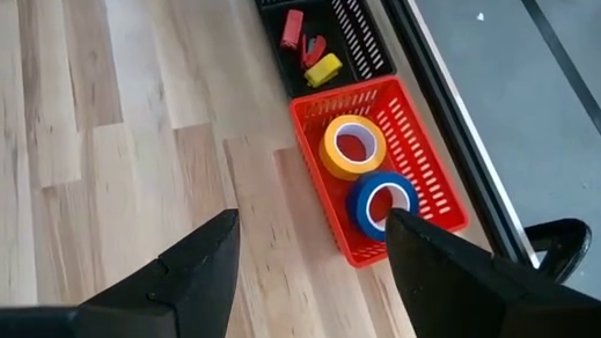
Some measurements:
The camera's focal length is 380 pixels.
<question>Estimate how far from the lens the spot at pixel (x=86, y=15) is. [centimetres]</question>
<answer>38.8</answer>
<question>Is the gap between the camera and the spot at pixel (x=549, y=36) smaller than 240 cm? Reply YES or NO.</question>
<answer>YES.</answer>
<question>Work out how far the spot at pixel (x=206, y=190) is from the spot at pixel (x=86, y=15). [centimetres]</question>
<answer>23.9</answer>
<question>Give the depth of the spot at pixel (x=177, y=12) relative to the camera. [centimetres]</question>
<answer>41.0</answer>
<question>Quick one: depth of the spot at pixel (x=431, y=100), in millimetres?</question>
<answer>424</answer>
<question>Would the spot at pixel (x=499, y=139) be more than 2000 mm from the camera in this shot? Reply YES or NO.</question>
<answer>NO.</answer>
